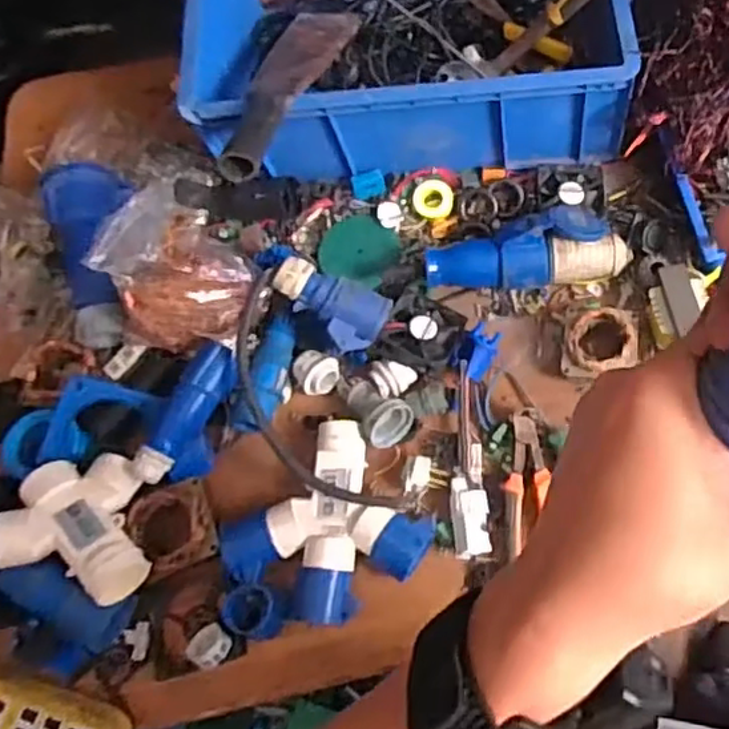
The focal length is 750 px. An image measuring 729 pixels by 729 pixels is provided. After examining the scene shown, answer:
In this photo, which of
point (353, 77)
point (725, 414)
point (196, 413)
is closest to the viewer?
point (725, 414)

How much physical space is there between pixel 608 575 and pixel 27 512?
0.690m

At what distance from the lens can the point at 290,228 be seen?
36.20 inches

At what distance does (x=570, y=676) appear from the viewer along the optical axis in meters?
0.240

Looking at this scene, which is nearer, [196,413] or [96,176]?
[196,413]

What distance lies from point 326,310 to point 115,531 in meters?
0.279

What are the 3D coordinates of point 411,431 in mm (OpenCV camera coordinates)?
(58, 69, 844)

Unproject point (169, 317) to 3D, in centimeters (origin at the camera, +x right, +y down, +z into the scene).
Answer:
(-18.5, -5.4, 81.7)

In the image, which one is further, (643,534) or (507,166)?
(507,166)

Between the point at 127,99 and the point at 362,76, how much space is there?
31.2 centimetres

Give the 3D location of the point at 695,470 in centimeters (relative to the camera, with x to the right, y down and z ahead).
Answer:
(10.7, 3.4, 23.1)

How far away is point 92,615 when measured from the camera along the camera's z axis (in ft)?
2.559

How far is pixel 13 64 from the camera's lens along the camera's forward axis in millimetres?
1544

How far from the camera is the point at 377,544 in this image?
30.88 inches

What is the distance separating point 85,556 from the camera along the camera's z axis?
0.782 m

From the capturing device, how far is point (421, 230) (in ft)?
2.948

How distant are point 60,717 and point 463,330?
0.515 m

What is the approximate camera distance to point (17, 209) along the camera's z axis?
1.035 meters

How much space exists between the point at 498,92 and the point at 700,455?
612mm

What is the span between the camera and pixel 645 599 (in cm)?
23.3

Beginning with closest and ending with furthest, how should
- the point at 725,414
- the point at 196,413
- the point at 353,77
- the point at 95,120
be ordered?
1. the point at 725,414
2. the point at 196,413
3. the point at 353,77
4. the point at 95,120

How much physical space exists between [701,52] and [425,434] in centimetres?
50.8

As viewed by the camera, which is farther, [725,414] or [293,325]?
[293,325]
